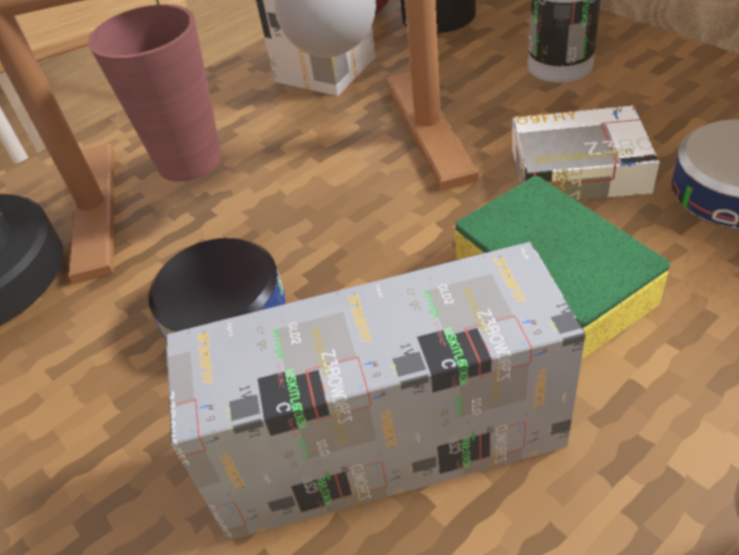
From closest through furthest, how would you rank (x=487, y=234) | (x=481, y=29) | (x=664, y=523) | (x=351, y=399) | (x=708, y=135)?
1. (x=351, y=399)
2. (x=664, y=523)
3. (x=487, y=234)
4. (x=708, y=135)
5. (x=481, y=29)

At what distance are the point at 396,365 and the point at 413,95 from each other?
316 mm

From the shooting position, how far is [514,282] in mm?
344

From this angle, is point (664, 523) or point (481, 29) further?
point (481, 29)

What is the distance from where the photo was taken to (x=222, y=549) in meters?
0.37

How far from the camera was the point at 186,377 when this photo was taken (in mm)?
326

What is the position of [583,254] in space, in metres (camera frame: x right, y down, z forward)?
(0.129, -0.014, 0.434)

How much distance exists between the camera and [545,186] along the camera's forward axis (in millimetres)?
481

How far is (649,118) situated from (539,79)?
106 mm

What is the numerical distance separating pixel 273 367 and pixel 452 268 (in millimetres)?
101

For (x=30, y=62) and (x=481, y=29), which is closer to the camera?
(x=30, y=62)

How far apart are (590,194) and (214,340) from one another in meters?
0.31

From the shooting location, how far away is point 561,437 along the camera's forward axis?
14.93 inches

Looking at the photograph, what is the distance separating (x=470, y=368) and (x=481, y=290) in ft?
0.15

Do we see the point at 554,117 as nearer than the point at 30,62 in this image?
No

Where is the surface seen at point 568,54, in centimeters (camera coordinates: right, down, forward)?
(16.9, -18.9, 61.2)

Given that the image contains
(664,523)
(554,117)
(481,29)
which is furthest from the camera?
(481,29)

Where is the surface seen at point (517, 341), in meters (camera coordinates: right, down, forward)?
(0.066, 0.028, 0.319)

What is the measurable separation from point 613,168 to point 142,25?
0.34 m

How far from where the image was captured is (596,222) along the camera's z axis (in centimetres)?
45.2

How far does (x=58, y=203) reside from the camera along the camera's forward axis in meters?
0.59

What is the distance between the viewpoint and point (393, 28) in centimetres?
73.4

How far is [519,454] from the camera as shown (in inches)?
14.99
